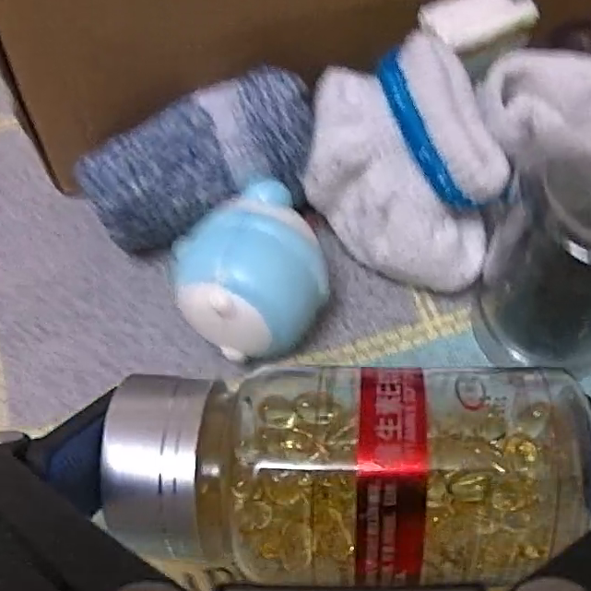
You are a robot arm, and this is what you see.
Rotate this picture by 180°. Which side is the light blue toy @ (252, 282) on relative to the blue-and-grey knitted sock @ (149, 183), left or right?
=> left
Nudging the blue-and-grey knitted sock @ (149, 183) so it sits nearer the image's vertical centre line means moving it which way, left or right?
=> right
